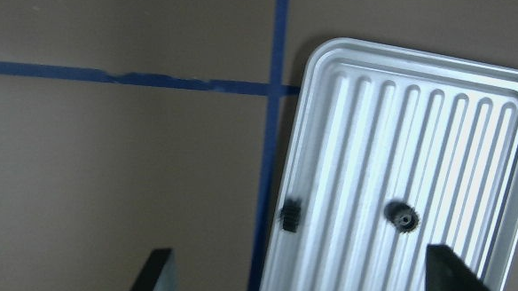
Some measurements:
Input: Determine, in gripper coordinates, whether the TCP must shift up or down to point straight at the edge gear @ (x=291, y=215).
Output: Down
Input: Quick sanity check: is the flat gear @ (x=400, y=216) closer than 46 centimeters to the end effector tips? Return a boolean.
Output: True
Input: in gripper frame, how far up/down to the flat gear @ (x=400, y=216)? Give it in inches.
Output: Down by 1.9 inches
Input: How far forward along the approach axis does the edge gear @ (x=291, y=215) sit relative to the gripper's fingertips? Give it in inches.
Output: 6.1 inches
